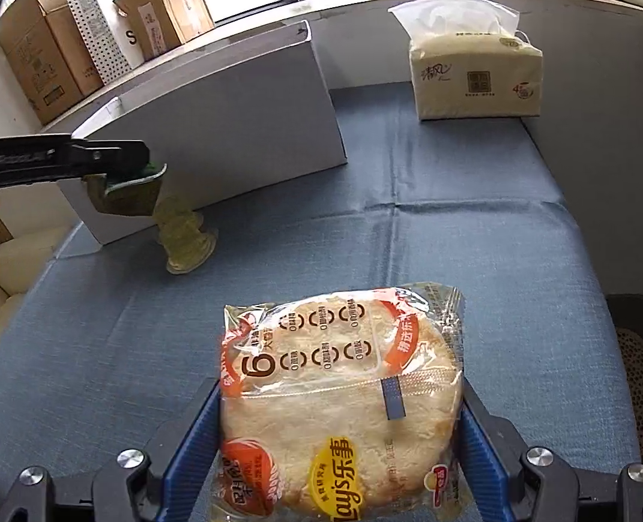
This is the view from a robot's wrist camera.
**What's the difference between how far the surface at (263, 3) is and how far the surface at (455, 387) is from the camera in cm? Digits only.**
79.6

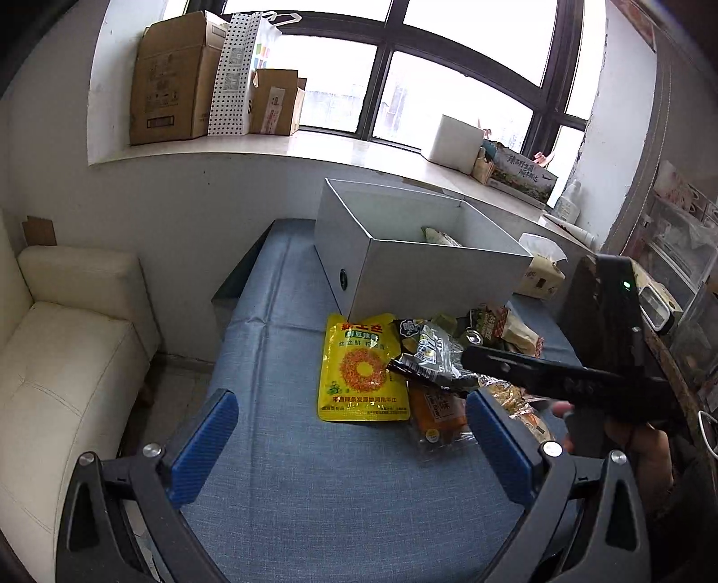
**What's the difference between how far the surface at (384, 340) is and how far the surface at (475, 487) is from the camera in cm? Digits only.**
9.5

